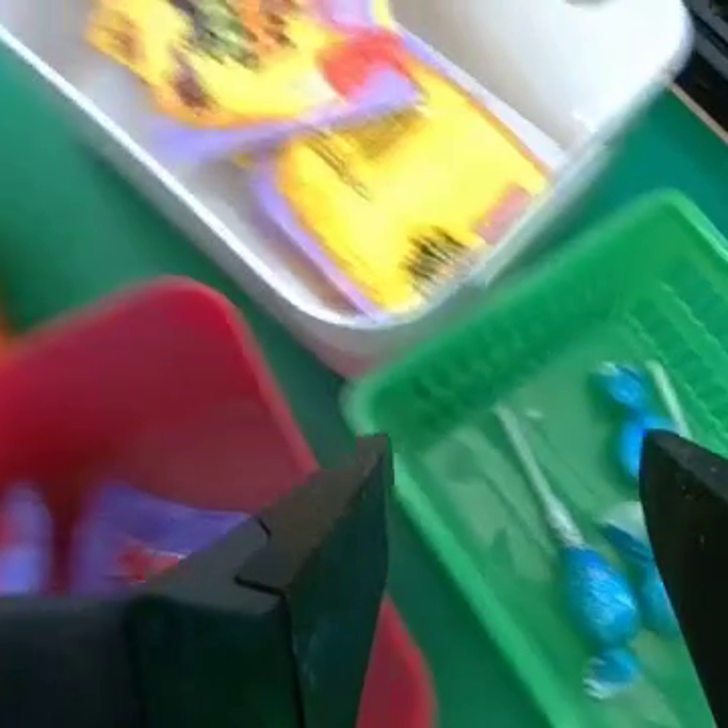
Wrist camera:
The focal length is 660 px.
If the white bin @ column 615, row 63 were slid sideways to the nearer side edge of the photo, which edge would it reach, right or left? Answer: right
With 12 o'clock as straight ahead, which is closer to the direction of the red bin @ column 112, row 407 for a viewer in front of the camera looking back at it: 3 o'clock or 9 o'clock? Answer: 3 o'clock
